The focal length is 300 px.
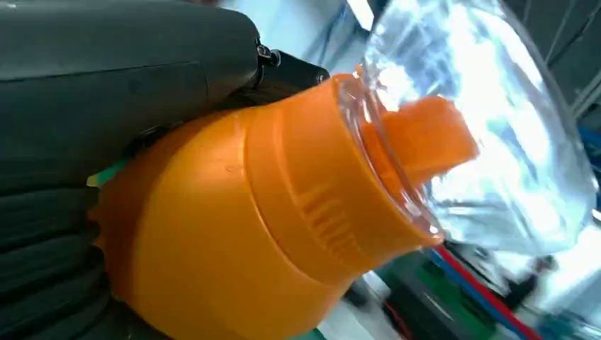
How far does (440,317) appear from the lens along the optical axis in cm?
79.0
